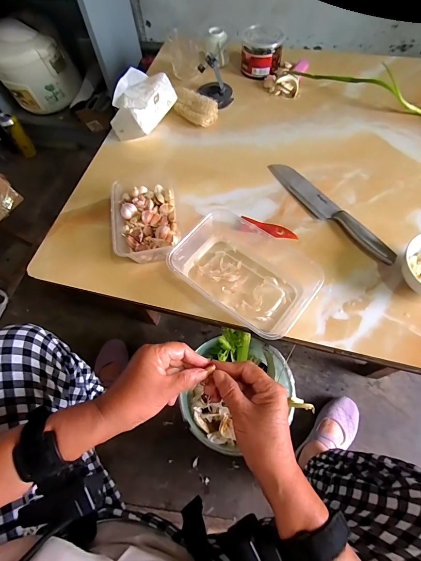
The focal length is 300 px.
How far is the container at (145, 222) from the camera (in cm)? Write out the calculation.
Opposite edges: (143, 185), (143, 263)
Real span across the line of sight ≈ 13.8 cm
Apparent span = 263 − 185 = 78 px
Depth = focal length × real span ÷ apparent span = 300 × 13.8 ÷ 78 = 53.1 cm
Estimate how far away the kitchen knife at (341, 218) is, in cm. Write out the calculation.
Opposite edges: (269, 165), (392, 264)
Real span across the line of sight ≈ 28.7 cm
Apparent span = √((392 − 269)² + (264 − 165)²) = 158 px
Depth = focal length × real span ÷ apparent span = 300 × 28.7 ÷ 158 = 54.5 cm
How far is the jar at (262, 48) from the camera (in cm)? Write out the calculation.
Opposite edges: (262, 25), (262, 79)
Real span across the line of sight ≈ 13.2 cm
Apparent span = 79 − 25 = 54 px
Depth = focal length × real span ÷ apparent span = 300 × 13.2 ÷ 54 = 73.3 cm
